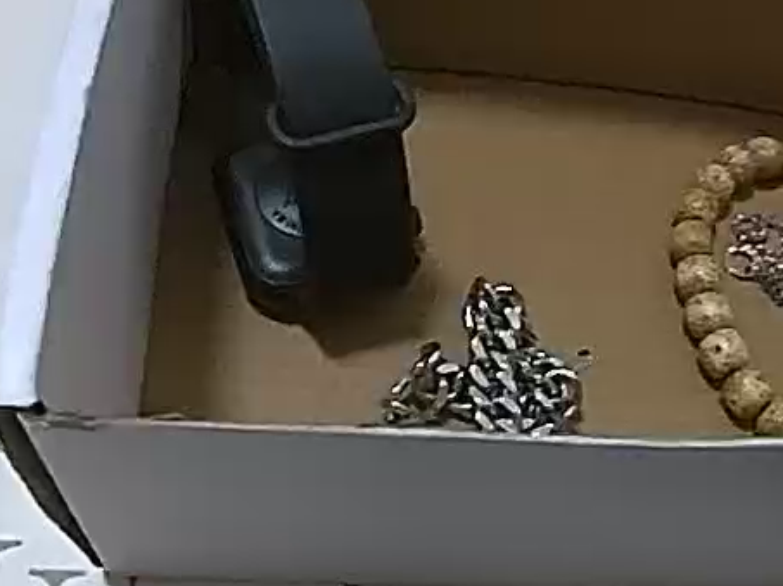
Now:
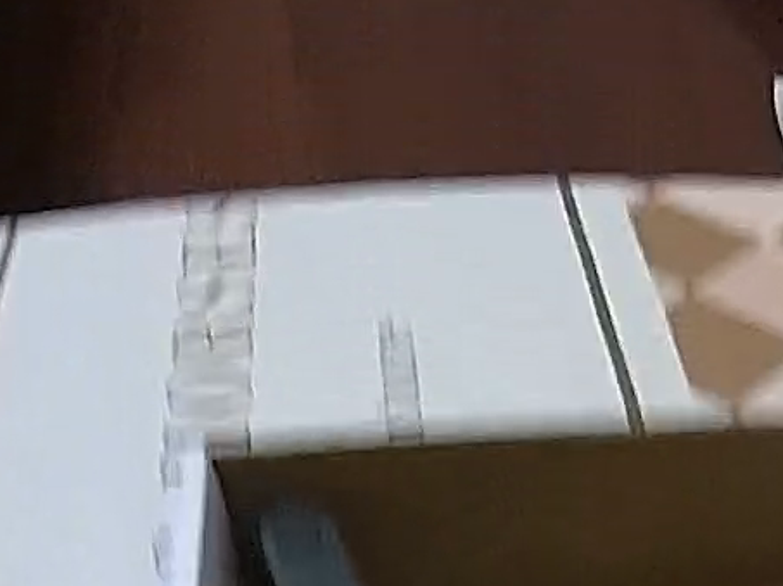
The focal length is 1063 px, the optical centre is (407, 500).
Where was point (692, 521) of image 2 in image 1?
[769, 14]
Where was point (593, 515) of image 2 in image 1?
out of view
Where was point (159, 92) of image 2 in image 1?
out of view
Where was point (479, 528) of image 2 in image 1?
out of view
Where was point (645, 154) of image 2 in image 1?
out of view
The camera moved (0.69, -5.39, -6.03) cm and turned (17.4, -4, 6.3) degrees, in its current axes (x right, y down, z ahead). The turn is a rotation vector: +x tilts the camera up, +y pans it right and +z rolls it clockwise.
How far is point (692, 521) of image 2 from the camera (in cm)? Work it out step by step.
In image 1: (769, 14)
Lens distortion: too large to triangulate
Estimated depth ≈ 27.8 cm
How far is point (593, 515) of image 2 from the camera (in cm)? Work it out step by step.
In image 1: out of view, so can't triangulate
Estimated depth ≈ 27.4 cm
